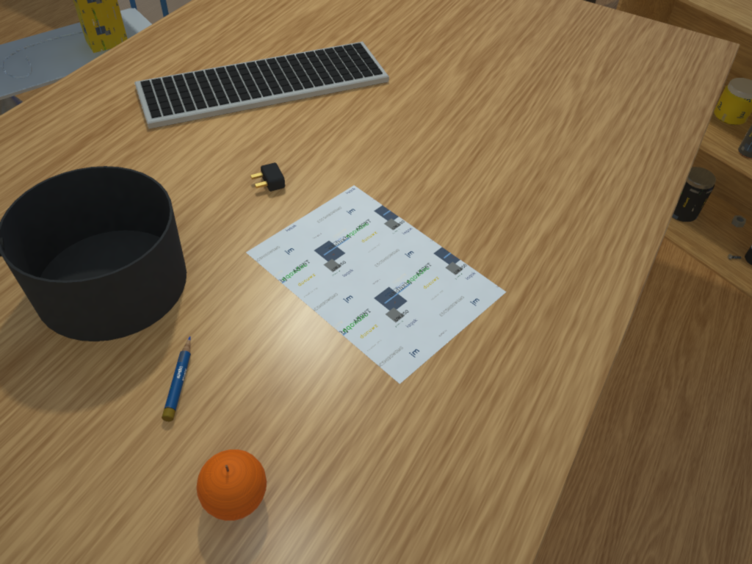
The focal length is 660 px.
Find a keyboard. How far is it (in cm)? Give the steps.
Pixel: (257, 84)
Edges: (142, 105), (376, 59)
Size in pixels = sqrt((376 - 142)**2 + (105 - 59)**2) = 238 px
Actual size ~ 42.9 cm
Distance from the camera = focal length * actual size / size in pixels = 660 * 42.9 / 238 = 119.0 cm
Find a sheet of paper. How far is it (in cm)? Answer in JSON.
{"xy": [377, 280], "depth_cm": 89.7}
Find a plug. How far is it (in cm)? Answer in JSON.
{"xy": [270, 177], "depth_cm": 99.4}
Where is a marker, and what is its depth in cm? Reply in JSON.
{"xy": [177, 382], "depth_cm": 76.6}
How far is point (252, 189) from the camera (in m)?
1.009
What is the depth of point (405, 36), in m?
1.327
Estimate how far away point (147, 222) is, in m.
0.918
